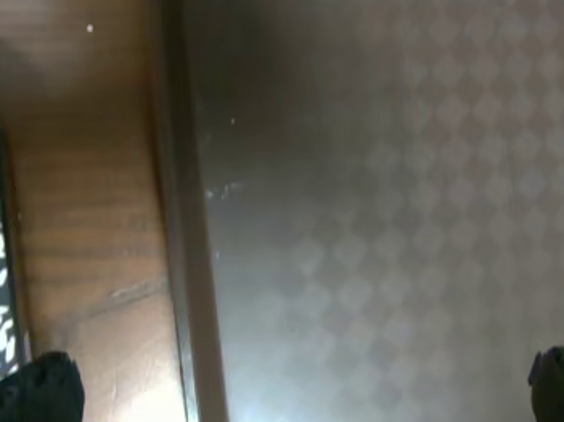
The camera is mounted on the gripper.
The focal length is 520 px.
Prompt: Report the depth value at pixel <296, 202>. (Unit: cm)
Response: 20.6

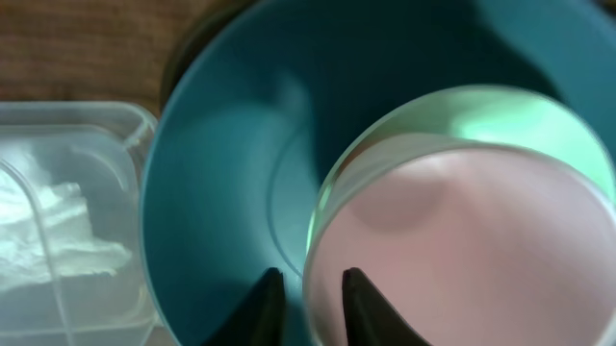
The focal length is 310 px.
Prompt: Report the depth value at pixel <344, 132>. (Unit: cm)
Response: 15.4

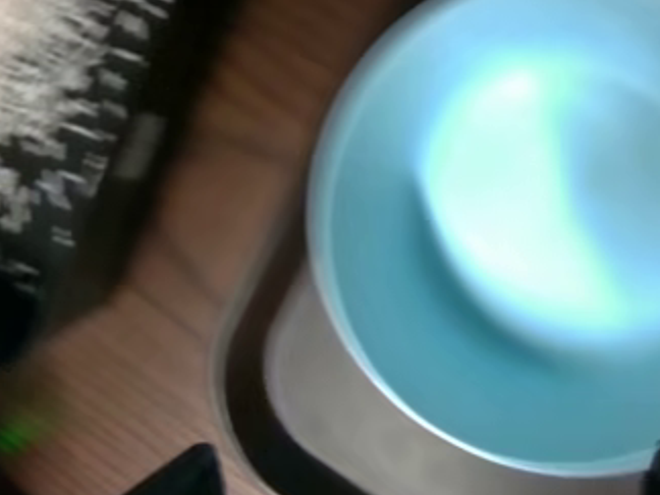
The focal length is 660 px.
Prompt: Report the depth value at pixel <445, 365>. (Unit: cm)
Response: 18.9

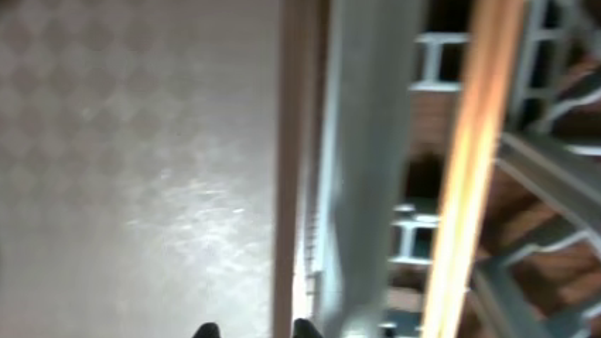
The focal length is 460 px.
Prompt: Report the depth value at pixel <181, 188>. (Unit: cm)
Response: 19.6

